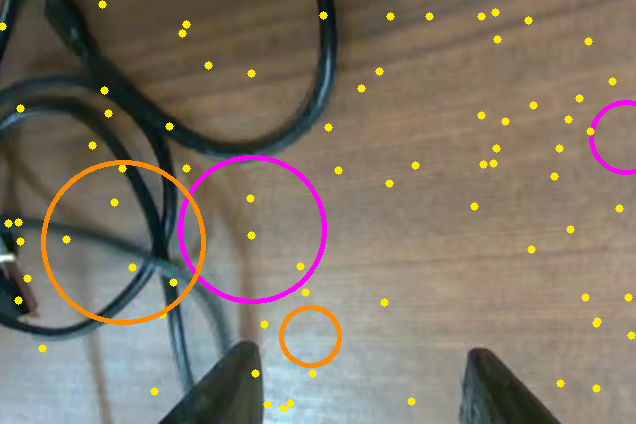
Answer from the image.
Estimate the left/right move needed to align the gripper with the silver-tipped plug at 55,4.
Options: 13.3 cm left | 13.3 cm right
13.3 cm left
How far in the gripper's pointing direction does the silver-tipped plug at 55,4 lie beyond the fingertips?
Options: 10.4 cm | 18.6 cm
18.6 cm
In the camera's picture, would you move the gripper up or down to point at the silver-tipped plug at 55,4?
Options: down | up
up
